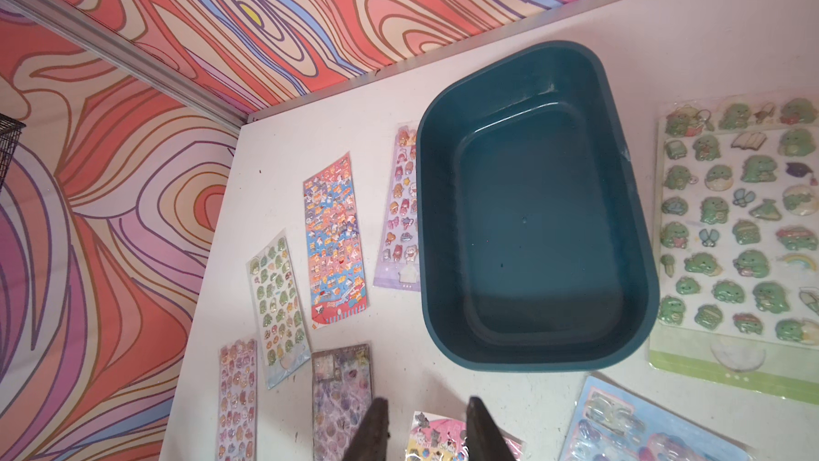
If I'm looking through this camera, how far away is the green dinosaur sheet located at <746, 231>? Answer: About 8.8 inches
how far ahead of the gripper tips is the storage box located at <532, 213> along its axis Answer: About 8.7 inches
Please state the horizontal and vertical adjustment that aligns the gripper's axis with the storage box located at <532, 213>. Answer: Right: 4.1 inches, down: 1.0 inches
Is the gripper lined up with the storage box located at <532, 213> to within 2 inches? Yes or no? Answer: No
